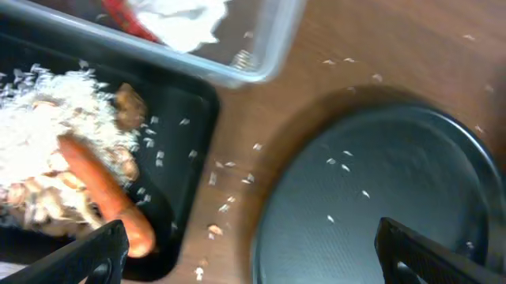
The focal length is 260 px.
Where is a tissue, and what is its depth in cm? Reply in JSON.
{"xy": [178, 16], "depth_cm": 23.9}
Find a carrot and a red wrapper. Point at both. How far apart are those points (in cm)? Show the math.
Carrot: pixel (107, 209), depth: about 22.8 cm
Red wrapper: pixel (127, 16), depth: about 24.5 cm
Gap in the image plane: about 18.1 cm
Depth gap = 24.5 - 22.8 = 1.7 cm
Distance = sqrt(gap in the image plane^2 + depth gap^2) = sqrt(18.1^2 + 1.7^2) = 18.2 cm
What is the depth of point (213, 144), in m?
0.274
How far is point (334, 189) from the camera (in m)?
0.303
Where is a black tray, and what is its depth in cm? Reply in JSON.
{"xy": [194, 150], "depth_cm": 26.8}
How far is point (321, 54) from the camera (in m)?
0.303
